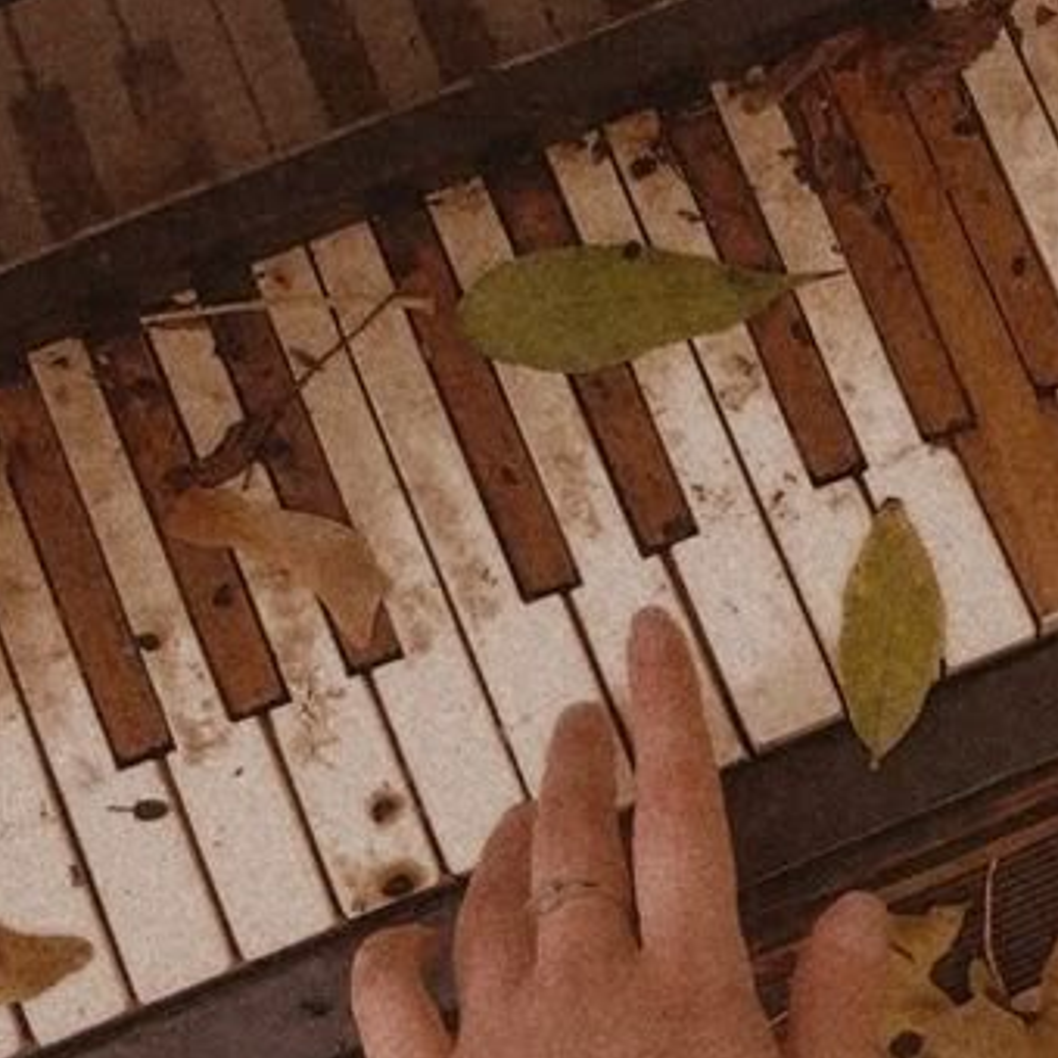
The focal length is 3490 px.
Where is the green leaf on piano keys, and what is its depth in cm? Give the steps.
Location: (608, 303)
Opposite edges: (462, 318), (816, 278)
Size in the image = sqrt((816 - 462)^2 + (318 - 278)^2) = 356 px
Physical size ≈ 8.3 cm
Distance = focal length * physical size / size in the image = 3490 * 8.3 / 356 = 81.4 cm
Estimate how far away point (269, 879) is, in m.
0.809
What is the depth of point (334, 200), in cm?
79.5
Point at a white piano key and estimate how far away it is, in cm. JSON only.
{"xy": [14, 795], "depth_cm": 80.8}
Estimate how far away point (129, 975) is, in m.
0.807
